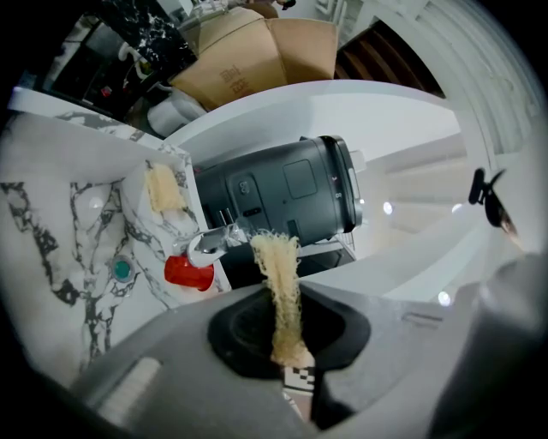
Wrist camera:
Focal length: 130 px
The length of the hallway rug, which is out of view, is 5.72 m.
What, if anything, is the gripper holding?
A pale yellow, stringy, noodle-like piece

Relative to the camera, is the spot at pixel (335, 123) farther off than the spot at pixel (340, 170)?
Yes

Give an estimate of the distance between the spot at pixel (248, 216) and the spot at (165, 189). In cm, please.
41.5 cm

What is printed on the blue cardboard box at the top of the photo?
The cardboard box is brown, not blue.

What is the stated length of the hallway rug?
5.72 m

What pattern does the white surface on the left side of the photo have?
Dark, marble-like veining

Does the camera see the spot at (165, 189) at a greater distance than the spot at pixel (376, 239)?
No

